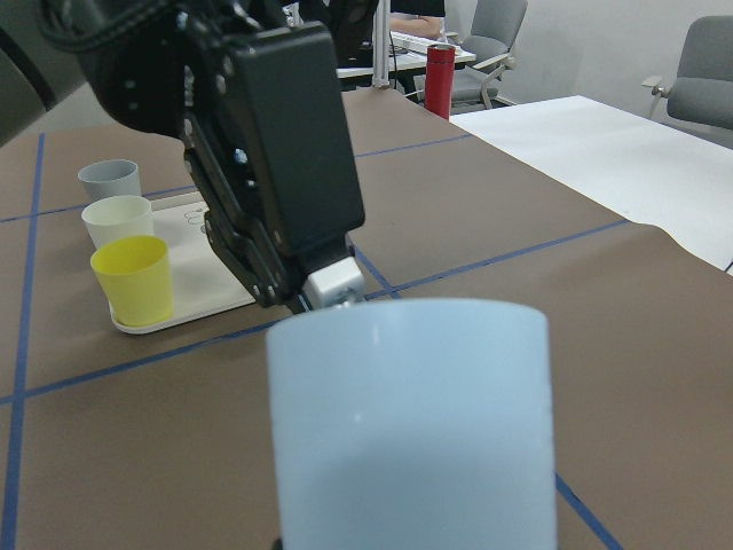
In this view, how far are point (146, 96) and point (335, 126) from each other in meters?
0.09

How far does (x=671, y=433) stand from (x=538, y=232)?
1.168ft

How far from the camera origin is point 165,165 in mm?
957

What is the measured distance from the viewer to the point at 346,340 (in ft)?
0.39

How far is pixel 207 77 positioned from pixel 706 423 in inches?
19.88

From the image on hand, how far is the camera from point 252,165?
176mm

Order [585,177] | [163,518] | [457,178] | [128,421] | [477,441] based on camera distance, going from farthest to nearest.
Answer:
[585,177] > [457,178] > [128,421] > [163,518] > [477,441]

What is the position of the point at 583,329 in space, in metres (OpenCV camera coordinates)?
(0.237, 0.062, 0.581)

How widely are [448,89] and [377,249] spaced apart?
0.68m

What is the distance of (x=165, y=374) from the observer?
526 mm

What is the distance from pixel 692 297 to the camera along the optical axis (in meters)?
0.63

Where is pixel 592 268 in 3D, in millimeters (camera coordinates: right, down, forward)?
(288, -6, 679)

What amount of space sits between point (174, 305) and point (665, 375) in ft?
1.74

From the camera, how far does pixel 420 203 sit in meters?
0.83

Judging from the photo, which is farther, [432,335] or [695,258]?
[695,258]

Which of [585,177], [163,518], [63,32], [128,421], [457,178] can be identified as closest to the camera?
[63,32]

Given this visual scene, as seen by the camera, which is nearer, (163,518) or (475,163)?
(163,518)

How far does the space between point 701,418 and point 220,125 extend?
1.615ft

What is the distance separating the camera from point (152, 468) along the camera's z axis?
437 mm

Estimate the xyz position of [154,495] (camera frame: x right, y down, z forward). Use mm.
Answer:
(-168, 175, 416)

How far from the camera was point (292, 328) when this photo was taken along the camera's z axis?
13.2 centimetres

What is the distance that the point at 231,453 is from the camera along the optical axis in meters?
0.45

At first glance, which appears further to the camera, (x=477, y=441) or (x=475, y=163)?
(x=475, y=163)
